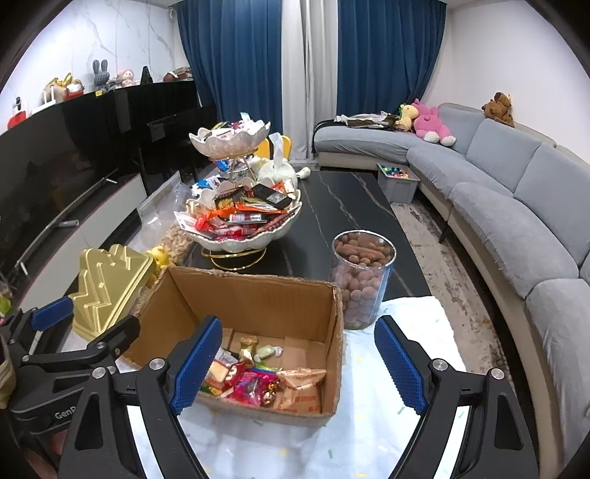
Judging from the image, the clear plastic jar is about 167 mm long.
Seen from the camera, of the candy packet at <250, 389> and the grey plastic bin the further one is the grey plastic bin.
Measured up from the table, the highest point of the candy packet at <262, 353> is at 18 mm.
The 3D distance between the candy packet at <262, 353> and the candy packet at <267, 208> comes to 278 mm.
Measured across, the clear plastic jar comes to 87 mm.
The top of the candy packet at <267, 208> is 140 mm above the table.
